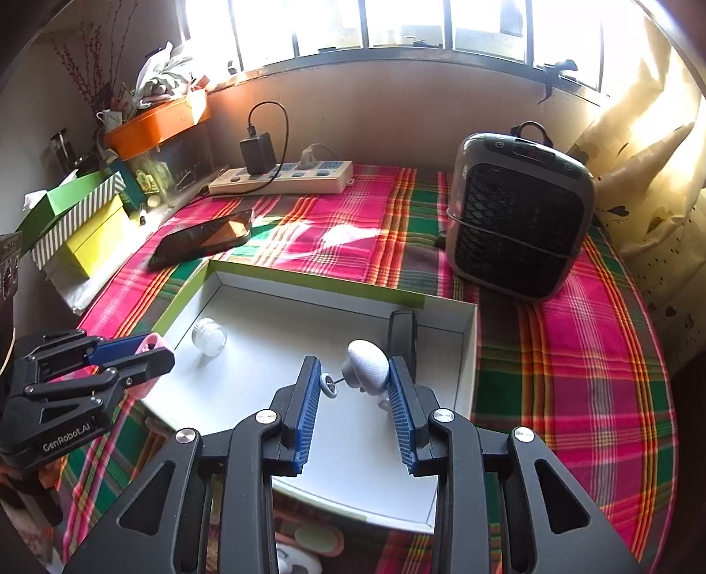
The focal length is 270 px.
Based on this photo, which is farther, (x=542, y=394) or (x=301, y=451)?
(x=542, y=394)

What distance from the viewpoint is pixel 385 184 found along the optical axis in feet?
1.262

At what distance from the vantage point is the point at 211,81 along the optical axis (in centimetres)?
39.7

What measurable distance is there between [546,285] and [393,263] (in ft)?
0.474

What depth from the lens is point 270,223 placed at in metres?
0.333

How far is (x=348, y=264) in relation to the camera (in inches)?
10.49

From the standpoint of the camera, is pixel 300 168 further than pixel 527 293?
Yes

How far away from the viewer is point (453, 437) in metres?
0.067

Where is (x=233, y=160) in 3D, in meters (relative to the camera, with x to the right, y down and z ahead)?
(-0.284, -0.329, 0.556)

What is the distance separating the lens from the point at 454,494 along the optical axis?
0.156ft

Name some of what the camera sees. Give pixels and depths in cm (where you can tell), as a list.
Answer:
- small clear jar (209, 337)
- dark phone (203, 238): 31.4 cm
- grey heater (519, 212): 16.1 cm

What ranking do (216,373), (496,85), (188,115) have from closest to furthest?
(216,373) → (496,85) → (188,115)

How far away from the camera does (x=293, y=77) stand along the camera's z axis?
0.385 metres

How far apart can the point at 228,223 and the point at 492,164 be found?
317 millimetres

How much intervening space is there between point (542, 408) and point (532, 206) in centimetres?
14.5

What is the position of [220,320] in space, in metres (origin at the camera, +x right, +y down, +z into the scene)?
(-0.120, 0.022, 0.229)

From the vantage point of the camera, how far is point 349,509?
0.121 meters

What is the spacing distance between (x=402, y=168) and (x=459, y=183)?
0.278 m
